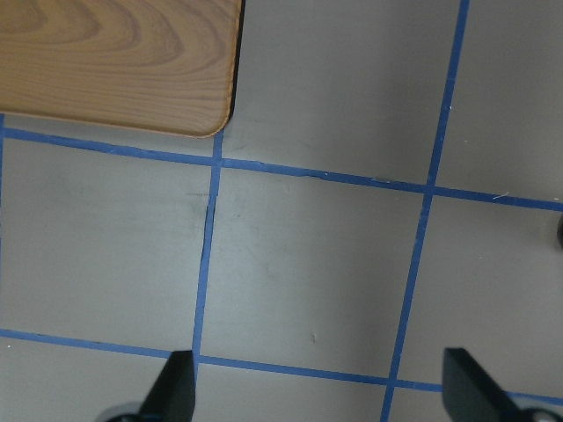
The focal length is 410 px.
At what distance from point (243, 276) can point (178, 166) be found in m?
0.146

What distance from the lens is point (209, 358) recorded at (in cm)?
49.3

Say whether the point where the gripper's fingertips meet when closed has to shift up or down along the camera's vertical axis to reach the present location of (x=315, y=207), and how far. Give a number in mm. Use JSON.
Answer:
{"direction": "up", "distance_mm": 62}

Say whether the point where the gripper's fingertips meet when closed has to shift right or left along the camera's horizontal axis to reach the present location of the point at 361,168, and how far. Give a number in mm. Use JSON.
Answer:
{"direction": "right", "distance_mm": 73}

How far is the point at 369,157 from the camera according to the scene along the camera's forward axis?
1.489 ft

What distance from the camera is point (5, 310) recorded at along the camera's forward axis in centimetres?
48.3

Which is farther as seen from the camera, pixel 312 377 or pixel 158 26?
pixel 312 377

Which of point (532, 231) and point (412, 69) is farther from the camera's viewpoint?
point (532, 231)

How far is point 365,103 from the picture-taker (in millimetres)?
445

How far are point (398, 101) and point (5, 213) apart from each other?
461 mm

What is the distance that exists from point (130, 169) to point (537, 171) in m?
0.456

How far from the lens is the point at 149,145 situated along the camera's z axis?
0.451 metres

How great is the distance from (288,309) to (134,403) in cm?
22.8

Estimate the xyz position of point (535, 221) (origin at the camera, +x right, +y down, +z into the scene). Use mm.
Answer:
(287, 14, 466)

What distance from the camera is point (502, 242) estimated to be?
47.0 cm

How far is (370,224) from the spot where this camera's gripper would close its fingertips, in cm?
32.1

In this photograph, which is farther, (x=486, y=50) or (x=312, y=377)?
(x=312, y=377)

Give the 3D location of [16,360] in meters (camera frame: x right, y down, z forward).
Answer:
(-0.328, 0.183, 0.494)

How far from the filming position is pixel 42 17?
0.427 metres

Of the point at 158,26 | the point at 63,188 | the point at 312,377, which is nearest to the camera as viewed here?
the point at 158,26

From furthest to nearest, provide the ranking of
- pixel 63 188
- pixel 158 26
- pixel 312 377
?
pixel 312 377 > pixel 63 188 > pixel 158 26

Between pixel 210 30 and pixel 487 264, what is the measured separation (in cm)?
40.6

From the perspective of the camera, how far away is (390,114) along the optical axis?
0.446 m

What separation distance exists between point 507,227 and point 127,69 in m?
0.458

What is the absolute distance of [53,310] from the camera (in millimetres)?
483

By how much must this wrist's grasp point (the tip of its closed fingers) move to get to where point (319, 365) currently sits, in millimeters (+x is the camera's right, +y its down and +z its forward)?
(30, 130, 334)

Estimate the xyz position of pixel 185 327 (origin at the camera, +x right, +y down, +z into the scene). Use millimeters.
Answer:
(-120, 140, 487)
